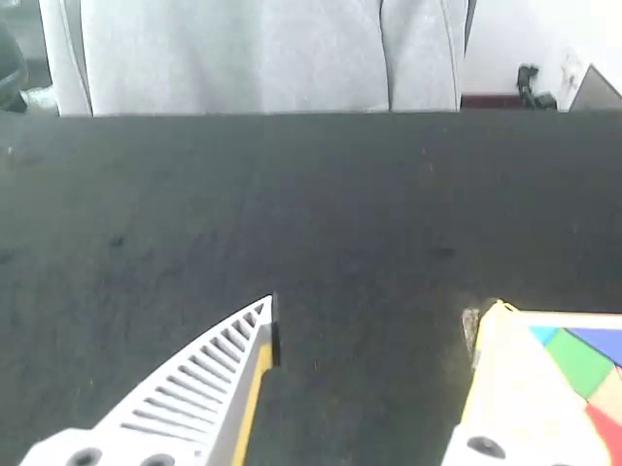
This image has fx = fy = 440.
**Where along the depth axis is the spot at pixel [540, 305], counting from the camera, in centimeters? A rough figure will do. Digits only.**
31

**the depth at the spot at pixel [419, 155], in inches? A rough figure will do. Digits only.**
17

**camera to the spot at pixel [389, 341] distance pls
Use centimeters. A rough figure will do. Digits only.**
30

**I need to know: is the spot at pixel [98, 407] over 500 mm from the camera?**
No

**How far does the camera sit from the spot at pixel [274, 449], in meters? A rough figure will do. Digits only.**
0.25

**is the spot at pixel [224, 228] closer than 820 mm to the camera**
Yes

